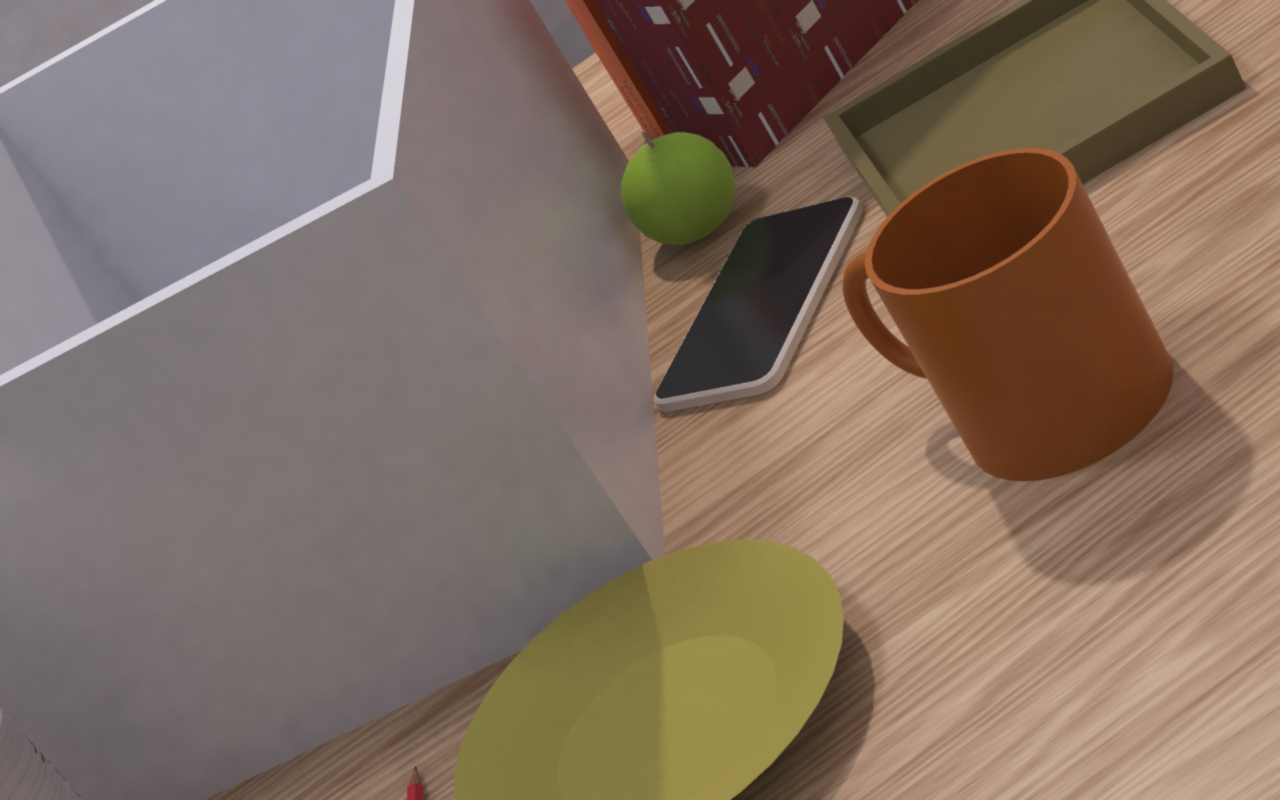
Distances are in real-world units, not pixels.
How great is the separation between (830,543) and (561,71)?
0.41m

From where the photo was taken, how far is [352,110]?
1325 millimetres

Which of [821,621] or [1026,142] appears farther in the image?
[1026,142]

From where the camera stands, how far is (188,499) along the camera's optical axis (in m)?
0.99

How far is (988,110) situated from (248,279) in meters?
0.43

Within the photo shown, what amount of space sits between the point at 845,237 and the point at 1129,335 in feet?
0.87

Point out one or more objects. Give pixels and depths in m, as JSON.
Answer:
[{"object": "plate", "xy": [662, 682], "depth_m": 0.959}, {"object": "phone", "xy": [759, 306], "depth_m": 1.149}]

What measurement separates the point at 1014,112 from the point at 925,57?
0.08 metres

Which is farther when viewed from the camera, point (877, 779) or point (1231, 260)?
point (1231, 260)

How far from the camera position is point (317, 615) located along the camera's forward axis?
1024mm

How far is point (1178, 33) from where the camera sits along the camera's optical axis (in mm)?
1133

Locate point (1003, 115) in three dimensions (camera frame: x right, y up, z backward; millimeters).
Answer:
(180, 141, -1185)

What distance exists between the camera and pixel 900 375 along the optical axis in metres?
1.05

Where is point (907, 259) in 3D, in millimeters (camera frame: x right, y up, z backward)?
(108, 57, -965)

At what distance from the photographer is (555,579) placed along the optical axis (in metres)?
1.02

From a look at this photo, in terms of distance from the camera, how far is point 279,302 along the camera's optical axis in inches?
37.17

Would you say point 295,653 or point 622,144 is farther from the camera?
point 622,144

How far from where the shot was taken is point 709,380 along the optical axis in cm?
111.9
